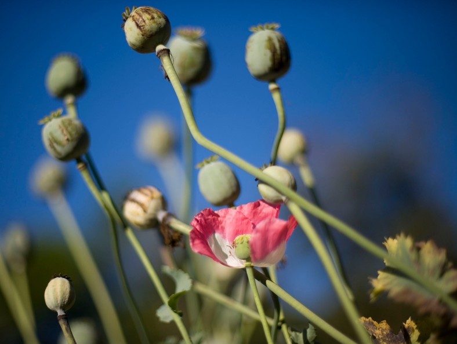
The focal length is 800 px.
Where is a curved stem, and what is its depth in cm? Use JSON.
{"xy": [280, 118], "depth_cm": 61.7}
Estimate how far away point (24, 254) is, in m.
0.86
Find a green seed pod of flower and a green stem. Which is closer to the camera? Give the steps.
Green seed pod of flower: at (190, 55), depth: about 73.7 cm
Green stem: at (324, 225), depth: about 66.1 cm
Comparison: 66.1 < 73.7
Closer: green stem
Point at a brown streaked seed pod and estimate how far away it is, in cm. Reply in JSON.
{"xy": [144, 207], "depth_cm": 66.2}
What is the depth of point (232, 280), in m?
0.86
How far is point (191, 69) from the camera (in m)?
0.74
